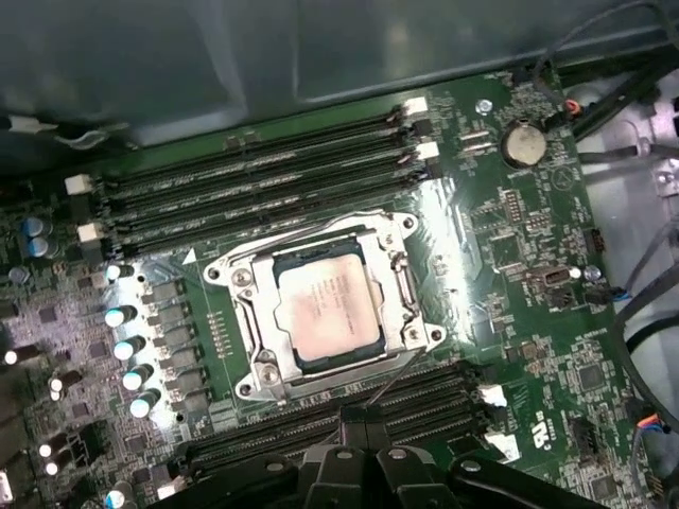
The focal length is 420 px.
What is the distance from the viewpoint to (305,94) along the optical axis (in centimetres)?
18.2

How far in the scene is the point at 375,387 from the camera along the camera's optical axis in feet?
0.65

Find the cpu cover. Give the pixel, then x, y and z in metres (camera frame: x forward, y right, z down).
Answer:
(319,237), at (0.195, -0.008, -0.010)

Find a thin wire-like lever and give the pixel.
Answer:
[394, 378]

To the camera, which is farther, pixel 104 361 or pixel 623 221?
pixel 623 221

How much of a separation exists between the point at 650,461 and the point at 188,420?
240 mm

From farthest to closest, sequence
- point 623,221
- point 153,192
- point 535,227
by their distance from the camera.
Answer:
point 623,221 > point 535,227 > point 153,192

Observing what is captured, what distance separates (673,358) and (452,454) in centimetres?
14.0

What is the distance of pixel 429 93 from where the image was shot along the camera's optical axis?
20.4 centimetres

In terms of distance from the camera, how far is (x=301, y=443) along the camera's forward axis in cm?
19.1

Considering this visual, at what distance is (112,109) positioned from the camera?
15.3 cm

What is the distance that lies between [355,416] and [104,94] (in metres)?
0.14

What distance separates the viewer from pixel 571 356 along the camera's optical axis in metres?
0.21

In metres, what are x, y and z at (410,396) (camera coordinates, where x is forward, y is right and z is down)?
(0.201, 0.035, 0.065)

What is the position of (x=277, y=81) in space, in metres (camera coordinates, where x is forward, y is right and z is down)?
(0.162, -0.023, -0.069)

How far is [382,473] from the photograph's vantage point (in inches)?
4.03

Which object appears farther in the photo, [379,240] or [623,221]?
[623,221]

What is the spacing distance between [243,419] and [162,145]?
0.430 ft

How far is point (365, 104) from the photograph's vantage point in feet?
0.65

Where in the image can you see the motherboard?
[509,276]
